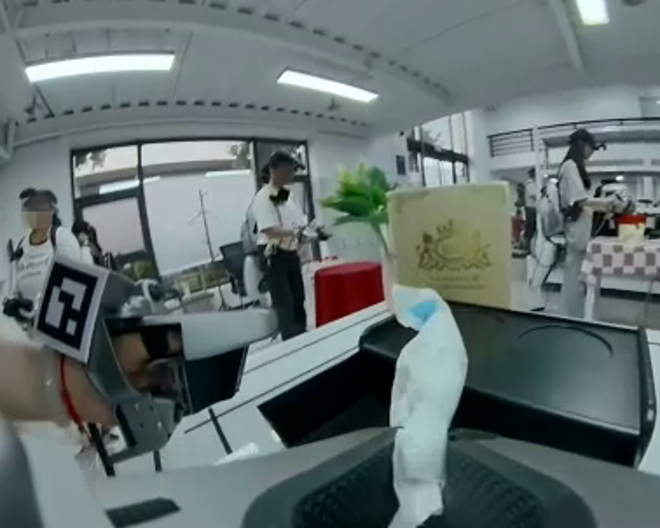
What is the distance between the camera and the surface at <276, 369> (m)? 0.39 m
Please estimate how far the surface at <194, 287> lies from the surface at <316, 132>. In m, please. 3.21 m
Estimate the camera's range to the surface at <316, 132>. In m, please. 4.68 m
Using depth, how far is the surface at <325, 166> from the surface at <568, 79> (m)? 3.99 m
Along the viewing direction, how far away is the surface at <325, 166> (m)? 4.81 m
